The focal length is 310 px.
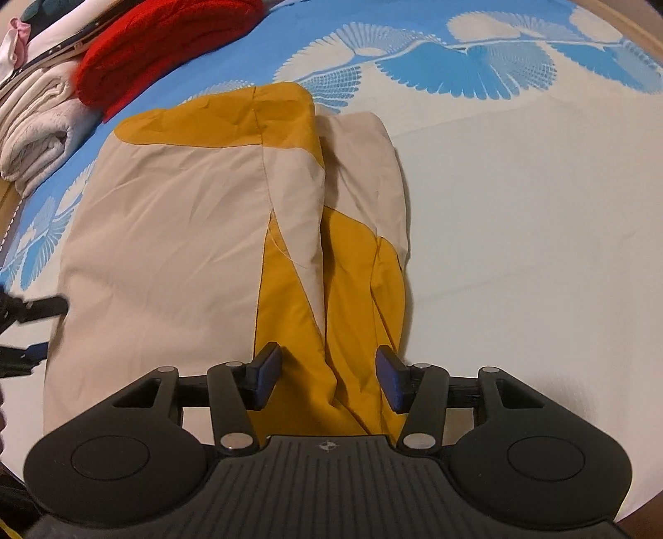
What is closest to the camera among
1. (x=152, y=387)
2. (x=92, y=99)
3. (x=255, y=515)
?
(x=255, y=515)

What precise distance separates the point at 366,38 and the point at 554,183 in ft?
1.288

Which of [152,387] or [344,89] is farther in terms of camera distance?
[344,89]

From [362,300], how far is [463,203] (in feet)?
0.423

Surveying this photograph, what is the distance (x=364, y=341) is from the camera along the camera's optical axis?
0.153 m

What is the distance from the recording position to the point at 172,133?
8.38 inches

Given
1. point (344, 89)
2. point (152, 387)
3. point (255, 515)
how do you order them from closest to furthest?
point (255, 515), point (152, 387), point (344, 89)

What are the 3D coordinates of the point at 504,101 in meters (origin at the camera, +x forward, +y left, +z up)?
(0.261, -0.193, 0.194)

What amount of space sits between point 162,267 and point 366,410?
134 mm

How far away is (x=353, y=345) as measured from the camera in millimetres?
152

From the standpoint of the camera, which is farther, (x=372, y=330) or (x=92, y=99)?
(x=92, y=99)

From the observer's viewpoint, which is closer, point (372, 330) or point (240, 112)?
point (372, 330)

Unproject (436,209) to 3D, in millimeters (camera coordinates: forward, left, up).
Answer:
(230, -85, 53)

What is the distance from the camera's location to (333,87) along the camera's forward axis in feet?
1.150

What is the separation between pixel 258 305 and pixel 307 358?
0.035 meters

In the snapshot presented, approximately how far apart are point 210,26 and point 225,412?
0.886m

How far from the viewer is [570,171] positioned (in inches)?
8.07

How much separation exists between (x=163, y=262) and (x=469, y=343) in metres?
0.192

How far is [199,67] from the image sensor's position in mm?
583

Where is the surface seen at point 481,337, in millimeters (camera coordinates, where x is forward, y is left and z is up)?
(181, -98, -38)

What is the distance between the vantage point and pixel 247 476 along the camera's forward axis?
0.147 feet

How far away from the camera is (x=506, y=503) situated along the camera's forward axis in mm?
34

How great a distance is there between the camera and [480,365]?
0.568 ft
